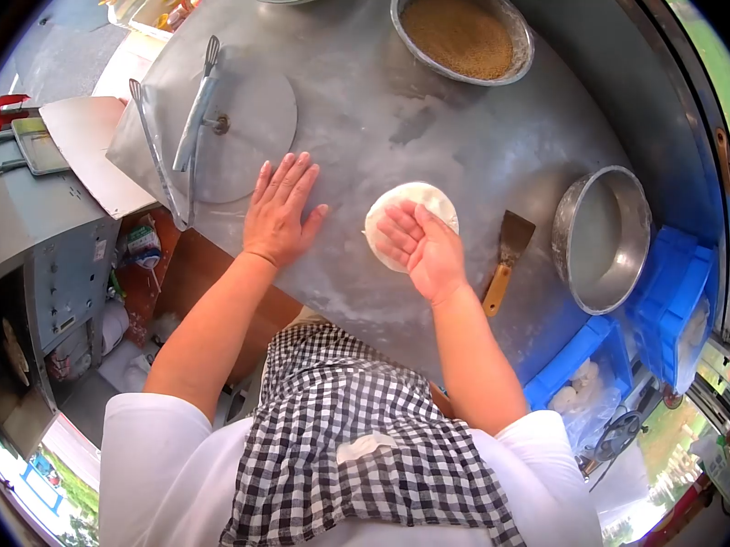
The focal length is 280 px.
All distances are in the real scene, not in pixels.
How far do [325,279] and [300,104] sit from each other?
0.282m

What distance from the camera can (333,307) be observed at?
47.2cm

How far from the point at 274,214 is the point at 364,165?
14.8cm

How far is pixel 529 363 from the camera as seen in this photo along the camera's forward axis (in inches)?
21.59

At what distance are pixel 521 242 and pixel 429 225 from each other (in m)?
0.200

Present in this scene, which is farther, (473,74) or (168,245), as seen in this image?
(168,245)

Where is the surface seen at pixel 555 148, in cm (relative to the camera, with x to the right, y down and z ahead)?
(34.3, -23.4, 38.7)

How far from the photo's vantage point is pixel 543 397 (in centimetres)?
48.8

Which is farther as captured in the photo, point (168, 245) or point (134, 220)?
point (168, 245)

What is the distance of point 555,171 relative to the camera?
0.404 m

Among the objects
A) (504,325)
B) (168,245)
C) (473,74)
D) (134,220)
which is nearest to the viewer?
(473,74)

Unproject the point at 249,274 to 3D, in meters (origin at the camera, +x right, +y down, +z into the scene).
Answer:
(-0.152, -0.001, 0.349)

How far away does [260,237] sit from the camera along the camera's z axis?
0.380 meters

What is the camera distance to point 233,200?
1.310 feet

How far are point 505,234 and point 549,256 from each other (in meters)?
0.120

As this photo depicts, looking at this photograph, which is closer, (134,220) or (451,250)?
(451,250)

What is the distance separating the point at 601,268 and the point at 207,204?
0.769 metres

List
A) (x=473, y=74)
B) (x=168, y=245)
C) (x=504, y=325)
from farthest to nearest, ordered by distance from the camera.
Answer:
(x=168, y=245) → (x=504, y=325) → (x=473, y=74)

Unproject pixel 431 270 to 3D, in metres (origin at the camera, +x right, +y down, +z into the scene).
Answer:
(0.091, -0.005, 0.377)

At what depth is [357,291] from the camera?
1.523 ft

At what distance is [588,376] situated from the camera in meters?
0.554

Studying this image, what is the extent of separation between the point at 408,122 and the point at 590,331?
23.53 inches

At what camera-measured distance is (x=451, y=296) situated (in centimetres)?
36.2
